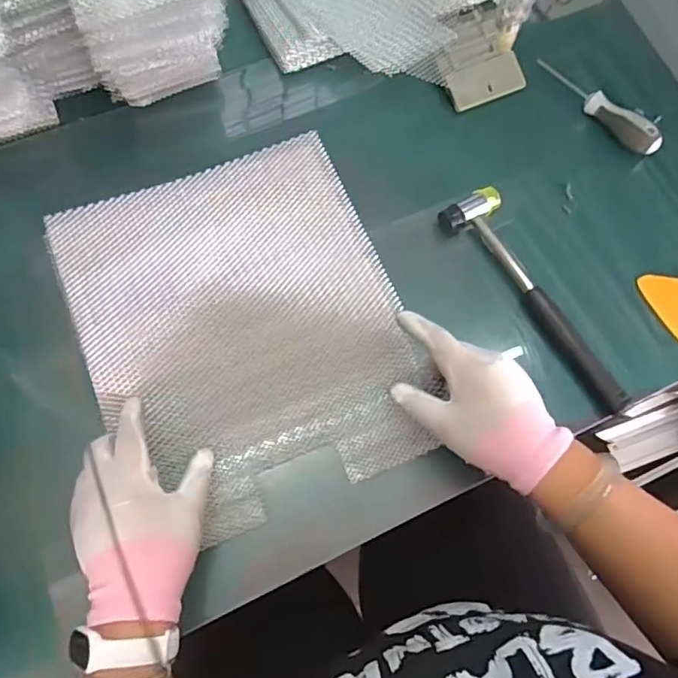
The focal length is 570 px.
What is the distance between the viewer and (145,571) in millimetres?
384

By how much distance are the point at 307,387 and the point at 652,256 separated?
1.745 feet

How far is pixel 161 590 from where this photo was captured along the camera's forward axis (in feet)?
1.260

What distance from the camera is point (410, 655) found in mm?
310

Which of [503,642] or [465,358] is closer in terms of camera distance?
[503,642]

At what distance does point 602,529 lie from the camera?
0.412m

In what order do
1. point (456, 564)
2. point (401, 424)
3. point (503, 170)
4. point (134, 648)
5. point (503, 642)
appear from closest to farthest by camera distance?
1. point (503, 642)
2. point (134, 648)
3. point (401, 424)
4. point (456, 564)
5. point (503, 170)

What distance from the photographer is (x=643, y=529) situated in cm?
41.0

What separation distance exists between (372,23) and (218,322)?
1.215 ft

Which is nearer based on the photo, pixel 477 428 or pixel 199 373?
pixel 477 428

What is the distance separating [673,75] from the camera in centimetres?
65.1

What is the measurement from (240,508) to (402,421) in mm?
153

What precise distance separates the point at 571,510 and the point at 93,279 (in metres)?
0.433

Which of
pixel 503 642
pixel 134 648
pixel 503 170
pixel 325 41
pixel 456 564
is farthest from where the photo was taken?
pixel 503 170

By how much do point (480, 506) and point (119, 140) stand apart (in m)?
0.642

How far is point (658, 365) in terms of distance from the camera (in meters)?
0.846

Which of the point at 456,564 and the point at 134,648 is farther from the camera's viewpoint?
the point at 456,564

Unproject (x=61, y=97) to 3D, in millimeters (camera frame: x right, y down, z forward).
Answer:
(-287, -249, 577)

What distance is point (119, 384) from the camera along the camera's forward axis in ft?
1.548

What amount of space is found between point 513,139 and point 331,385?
0.597m

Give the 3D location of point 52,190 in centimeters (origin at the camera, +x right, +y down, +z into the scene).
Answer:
(-36.2, -18.8, 70.7)

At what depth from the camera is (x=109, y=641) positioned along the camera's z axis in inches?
14.24

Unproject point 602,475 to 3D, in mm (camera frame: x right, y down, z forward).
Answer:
(194, 101, 426)
